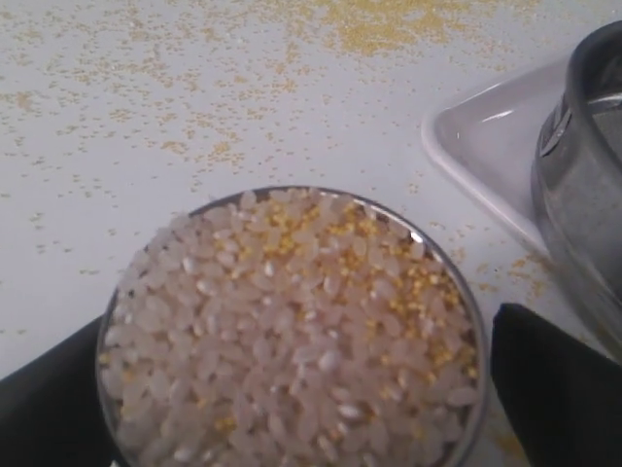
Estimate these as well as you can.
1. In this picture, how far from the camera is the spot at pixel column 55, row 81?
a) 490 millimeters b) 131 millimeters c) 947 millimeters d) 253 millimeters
d)
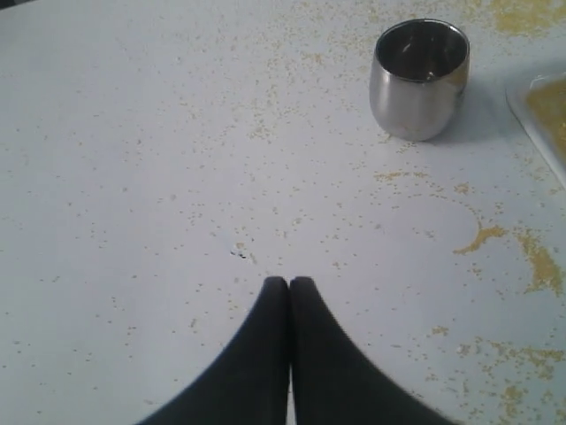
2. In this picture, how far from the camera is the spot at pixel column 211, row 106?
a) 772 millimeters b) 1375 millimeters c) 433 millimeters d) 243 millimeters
c)
